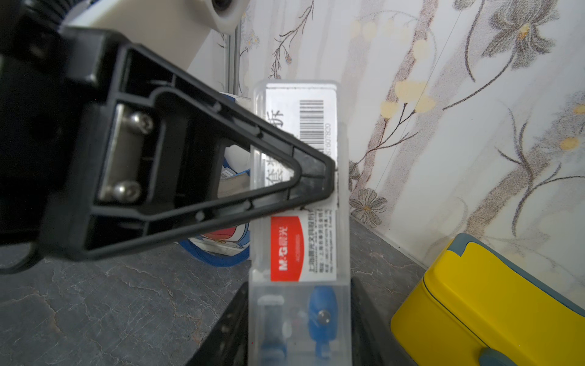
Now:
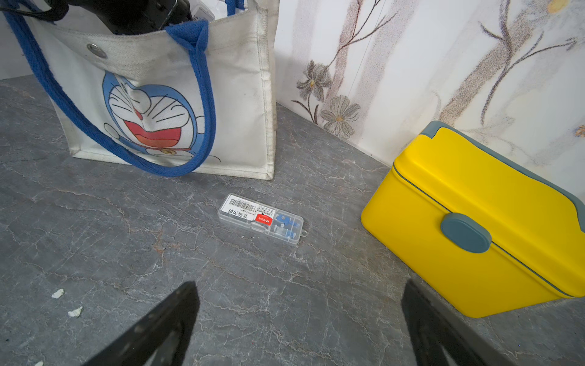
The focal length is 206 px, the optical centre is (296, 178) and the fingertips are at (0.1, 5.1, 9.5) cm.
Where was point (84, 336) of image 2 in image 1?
out of view
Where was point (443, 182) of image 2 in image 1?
[477, 312]
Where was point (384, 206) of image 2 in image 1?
[416, 321]
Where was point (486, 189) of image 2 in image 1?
[525, 325]
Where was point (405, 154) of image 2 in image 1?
[433, 271]
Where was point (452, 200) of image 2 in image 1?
[488, 334]
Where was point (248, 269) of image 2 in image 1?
out of view
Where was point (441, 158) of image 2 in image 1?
[473, 281]
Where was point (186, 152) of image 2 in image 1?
[234, 243]
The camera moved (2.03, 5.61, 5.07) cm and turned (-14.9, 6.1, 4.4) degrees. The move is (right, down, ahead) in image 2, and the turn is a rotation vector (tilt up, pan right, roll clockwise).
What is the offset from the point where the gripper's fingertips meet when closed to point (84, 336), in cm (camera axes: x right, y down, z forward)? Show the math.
Same point in image 1: out of view, so can't triangulate
Depth ≈ 20.3 cm
Right of the camera ≈ -21.0 cm
Down from the camera ≈ 14.6 cm
Offset = (right, down, depth) - fingertips = (-21.0, 14.6, 20.3) - (0.1, 5.1, 9.5) = (-21.1, 9.5, 10.8) cm
If I closed now, would that point be between the fingertips? no
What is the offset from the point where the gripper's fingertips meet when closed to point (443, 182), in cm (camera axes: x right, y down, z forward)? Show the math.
Same point in image 1: (477, 312)
Lens distortion: small, but non-square pixels can throw off triangulation
Depth ≈ 23.2 cm
Right of the camera = (x - centre x) · depth / focal length = (443 - 296) · 23.2 / 206 = 16.6 cm
Down from the camera = (y - centre y) · depth / focal length = (182 - 178) · 23.2 / 206 = 0.5 cm
Offset = (right, down, depth) - fingertips = (16.6, 0.5, 23.2) - (0.1, 5.1, 9.5) = (16.5, -4.6, 13.7) cm
If I closed now, would that point be between the fingertips? no
